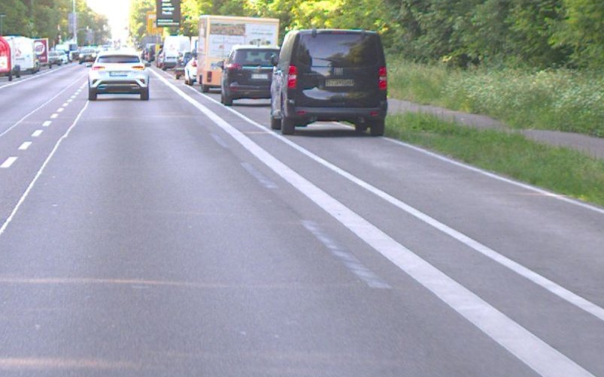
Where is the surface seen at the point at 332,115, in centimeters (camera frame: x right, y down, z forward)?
(55, -130, 4592)

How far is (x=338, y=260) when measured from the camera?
61.4 ft

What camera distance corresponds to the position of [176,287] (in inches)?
643

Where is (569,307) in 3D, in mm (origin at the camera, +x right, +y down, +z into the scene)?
(1588, 705, 15531)

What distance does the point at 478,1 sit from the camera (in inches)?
2701

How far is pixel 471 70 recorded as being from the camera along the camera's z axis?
3048 inches

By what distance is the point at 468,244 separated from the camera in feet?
67.1

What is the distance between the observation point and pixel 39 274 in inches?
685

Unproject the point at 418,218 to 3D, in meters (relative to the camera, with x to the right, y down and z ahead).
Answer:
(1.06, 0.27, 23.51)

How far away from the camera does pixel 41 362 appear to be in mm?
12483

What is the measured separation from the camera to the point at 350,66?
150 feet

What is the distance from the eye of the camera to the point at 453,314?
14975mm
